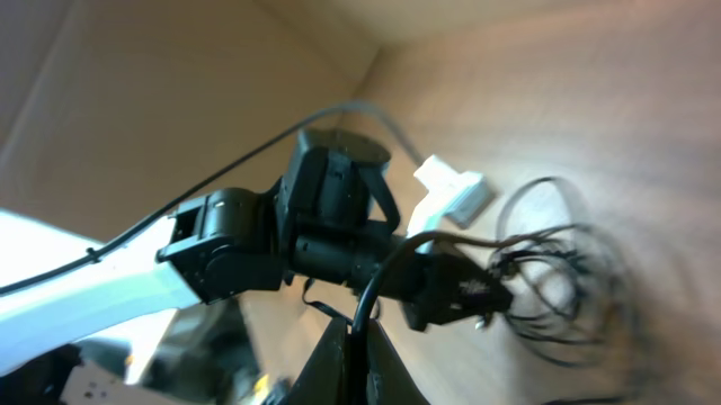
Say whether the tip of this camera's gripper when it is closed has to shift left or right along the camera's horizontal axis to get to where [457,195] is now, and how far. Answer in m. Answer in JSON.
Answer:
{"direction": "right", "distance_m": 0.079}

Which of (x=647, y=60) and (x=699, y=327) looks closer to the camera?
(x=699, y=327)

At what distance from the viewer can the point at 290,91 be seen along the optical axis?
0.923 meters

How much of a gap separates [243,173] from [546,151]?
0.708m

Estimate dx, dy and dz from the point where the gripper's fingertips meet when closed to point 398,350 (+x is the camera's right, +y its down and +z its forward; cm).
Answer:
(5.6, 16.6, 39.5)

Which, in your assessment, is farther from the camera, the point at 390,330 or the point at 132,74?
the point at 132,74

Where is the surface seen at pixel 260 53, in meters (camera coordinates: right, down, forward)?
(-0.232, -0.357, 0.877)

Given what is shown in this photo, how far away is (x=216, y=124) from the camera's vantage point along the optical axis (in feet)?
2.885

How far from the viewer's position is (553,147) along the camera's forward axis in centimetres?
43.4

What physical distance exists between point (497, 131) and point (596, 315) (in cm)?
28.0

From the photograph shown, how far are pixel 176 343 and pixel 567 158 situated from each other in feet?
7.934

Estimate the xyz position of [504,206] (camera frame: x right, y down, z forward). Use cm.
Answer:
(18.4, 0.6, 45.6)

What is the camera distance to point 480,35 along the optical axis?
0.650 meters

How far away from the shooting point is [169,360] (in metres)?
2.222

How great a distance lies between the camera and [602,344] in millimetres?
313

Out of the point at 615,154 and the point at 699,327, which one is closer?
the point at 699,327

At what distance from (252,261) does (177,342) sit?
2.353m

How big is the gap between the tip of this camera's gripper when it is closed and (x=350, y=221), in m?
0.178

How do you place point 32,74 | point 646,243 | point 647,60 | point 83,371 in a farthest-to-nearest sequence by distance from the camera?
1. point 32,74
2. point 647,60
3. point 83,371
4. point 646,243

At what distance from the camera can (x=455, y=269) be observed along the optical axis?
27.5cm

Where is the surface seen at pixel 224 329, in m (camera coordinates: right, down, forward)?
(-0.845, 0.818, 2.325)

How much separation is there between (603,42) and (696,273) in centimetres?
29.9

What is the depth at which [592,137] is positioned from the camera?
1.317ft

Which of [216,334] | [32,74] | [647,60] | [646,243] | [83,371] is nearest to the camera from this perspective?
[646,243]

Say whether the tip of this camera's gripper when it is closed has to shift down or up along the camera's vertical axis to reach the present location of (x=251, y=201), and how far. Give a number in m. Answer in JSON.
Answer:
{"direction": "up", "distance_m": 0.034}

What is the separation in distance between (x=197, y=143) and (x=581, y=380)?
0.856m

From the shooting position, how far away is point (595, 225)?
1.181ft
